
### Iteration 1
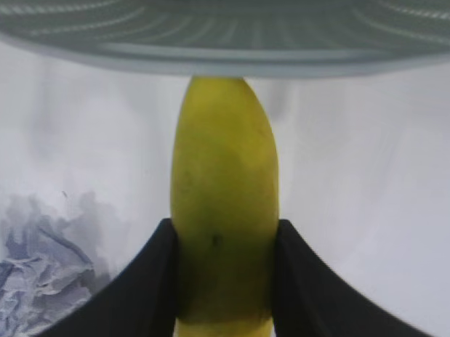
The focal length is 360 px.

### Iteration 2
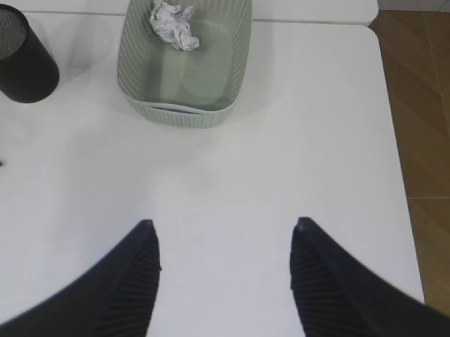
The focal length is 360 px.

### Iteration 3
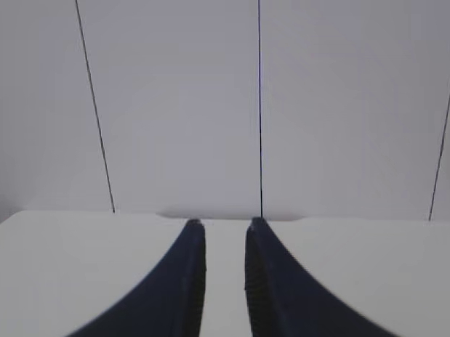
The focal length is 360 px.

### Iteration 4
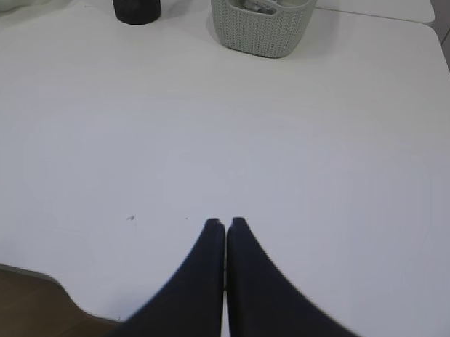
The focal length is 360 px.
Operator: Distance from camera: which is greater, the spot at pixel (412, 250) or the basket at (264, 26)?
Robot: The basket at (264, 26)
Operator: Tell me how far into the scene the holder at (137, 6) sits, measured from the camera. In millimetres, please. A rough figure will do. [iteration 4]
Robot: 573 mm
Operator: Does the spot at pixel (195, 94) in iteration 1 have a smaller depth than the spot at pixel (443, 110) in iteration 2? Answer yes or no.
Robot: Yes
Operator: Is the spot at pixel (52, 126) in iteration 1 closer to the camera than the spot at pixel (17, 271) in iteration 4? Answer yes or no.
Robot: Yes
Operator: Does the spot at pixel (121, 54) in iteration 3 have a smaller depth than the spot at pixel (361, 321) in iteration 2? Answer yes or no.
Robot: No
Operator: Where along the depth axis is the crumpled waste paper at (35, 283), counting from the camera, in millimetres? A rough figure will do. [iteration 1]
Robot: 179 mm
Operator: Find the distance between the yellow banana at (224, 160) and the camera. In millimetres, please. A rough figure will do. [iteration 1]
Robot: 93 mm
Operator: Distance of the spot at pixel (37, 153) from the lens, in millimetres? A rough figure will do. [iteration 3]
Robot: 909 mm
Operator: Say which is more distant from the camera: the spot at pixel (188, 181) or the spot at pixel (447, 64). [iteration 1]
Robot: The spot at pixel (447, 64)
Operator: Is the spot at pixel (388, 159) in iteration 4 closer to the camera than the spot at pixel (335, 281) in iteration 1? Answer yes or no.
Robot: No
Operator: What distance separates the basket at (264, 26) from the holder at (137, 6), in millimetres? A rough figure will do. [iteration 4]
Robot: 220 mm
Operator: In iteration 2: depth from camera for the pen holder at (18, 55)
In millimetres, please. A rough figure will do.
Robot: 405 mm
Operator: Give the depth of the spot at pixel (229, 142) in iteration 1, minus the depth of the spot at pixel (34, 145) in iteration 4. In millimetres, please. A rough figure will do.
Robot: -329 mm
